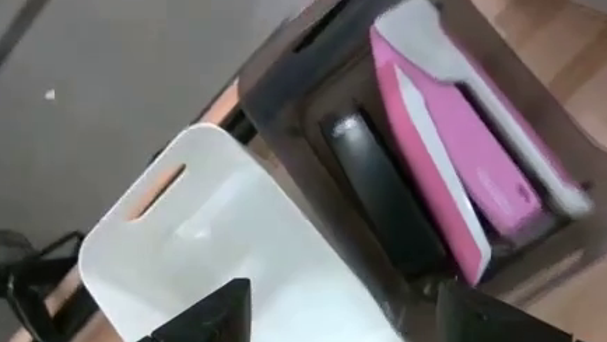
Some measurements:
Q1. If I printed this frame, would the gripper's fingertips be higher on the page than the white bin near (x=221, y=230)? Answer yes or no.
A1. no

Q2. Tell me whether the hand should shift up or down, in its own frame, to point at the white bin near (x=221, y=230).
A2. down

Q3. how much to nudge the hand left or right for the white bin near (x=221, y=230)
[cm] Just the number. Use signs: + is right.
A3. -7.5

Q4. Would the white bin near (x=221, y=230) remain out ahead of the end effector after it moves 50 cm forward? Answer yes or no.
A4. no

